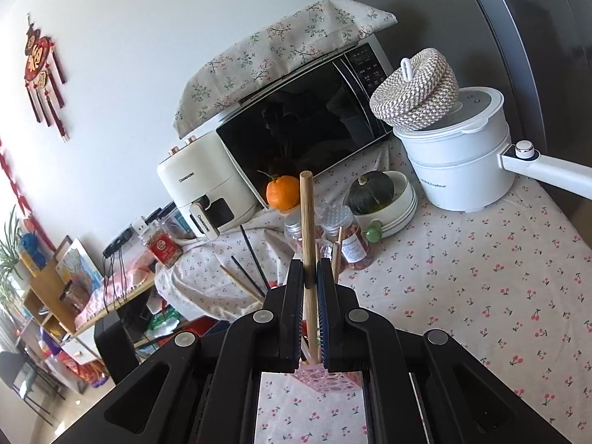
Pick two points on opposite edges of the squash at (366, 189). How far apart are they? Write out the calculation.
Real size: about 7.9 cm
Edge pixels: (359, 177), (379, 210)
Apparent size = sqrt((379 - 359)^2 + (210 - 177)^2) = 39 px
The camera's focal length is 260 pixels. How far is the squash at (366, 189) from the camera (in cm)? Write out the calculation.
Depth = focal length * real size / apparent size = 260 * 7.9 / 39 = 52.7 cm
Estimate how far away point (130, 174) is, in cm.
88.5
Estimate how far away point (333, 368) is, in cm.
6.6
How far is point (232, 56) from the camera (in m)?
0.502
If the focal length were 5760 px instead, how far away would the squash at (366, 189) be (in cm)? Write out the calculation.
Depth = focal length * real size / apparent size = 5760 * 7.9 / 39 = 1166.8 cm
